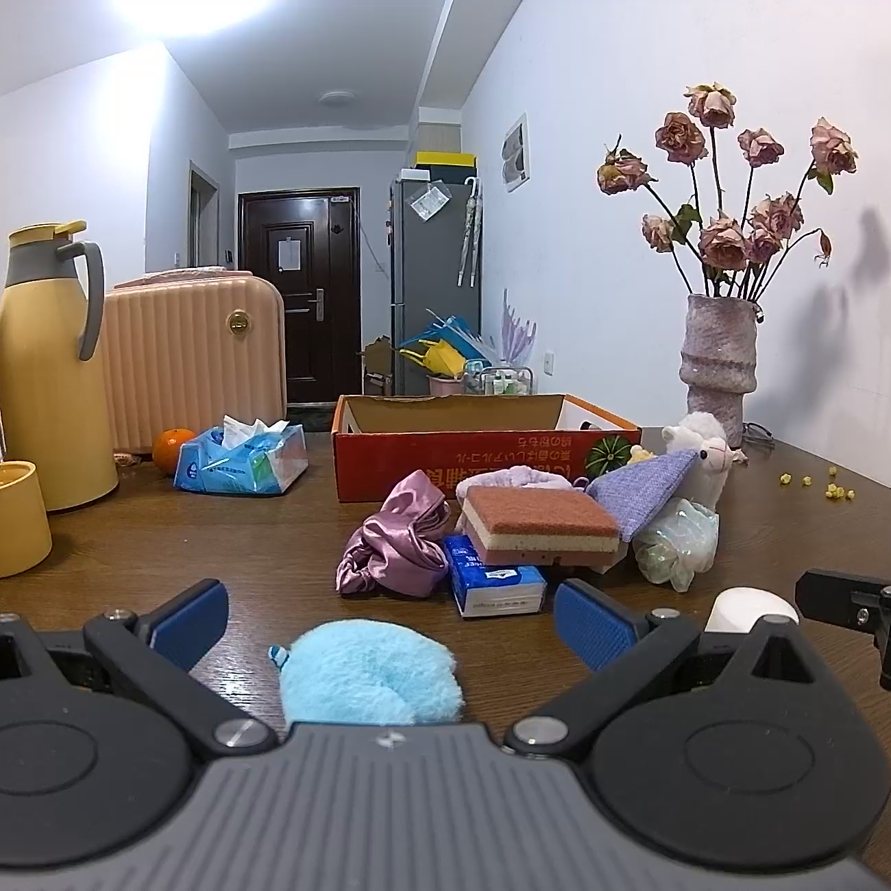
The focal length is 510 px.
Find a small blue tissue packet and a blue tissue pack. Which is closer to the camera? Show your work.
Small blue tissue packet: pixel (481, 589), depth ≈ 30.7 cm
Blue tissue pack: pixel (264, 465), depth ≈ 52.2 cm
Compare the depths: 30.7 < 52.2
Closer to the camera: small blue tissue packet
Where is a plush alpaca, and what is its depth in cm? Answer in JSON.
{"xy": [698, 431], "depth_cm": 35.2}
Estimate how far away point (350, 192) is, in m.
4.437
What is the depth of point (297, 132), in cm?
400.3
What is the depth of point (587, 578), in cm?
35.5
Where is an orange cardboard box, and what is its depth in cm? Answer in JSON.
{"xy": [450, 437], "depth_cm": 49.4}
